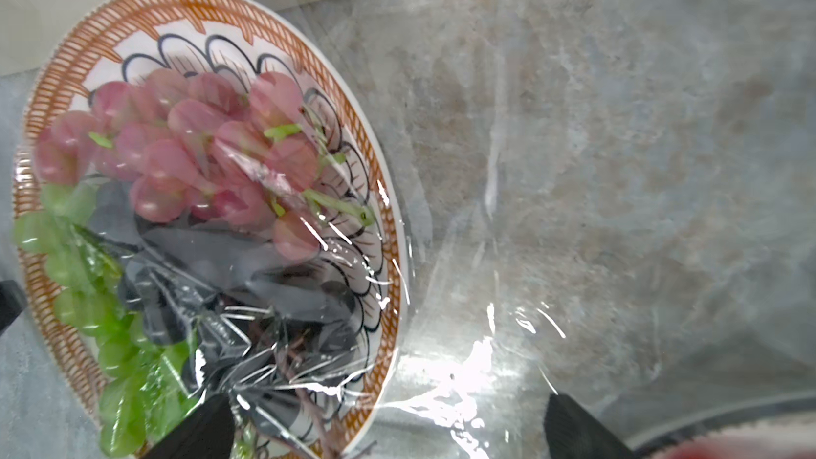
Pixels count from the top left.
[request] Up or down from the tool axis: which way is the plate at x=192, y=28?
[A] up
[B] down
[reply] [A] up
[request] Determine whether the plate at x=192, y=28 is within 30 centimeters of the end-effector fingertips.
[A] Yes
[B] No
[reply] [A] Yes
